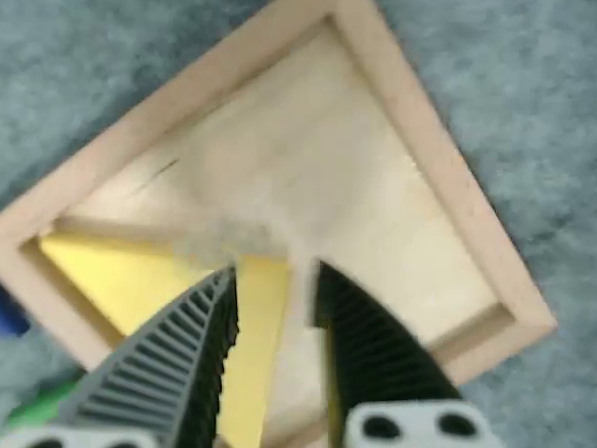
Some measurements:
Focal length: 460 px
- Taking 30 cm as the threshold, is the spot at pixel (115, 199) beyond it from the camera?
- no
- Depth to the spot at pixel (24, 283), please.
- 14 cm
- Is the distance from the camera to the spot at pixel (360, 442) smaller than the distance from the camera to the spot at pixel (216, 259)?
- yes
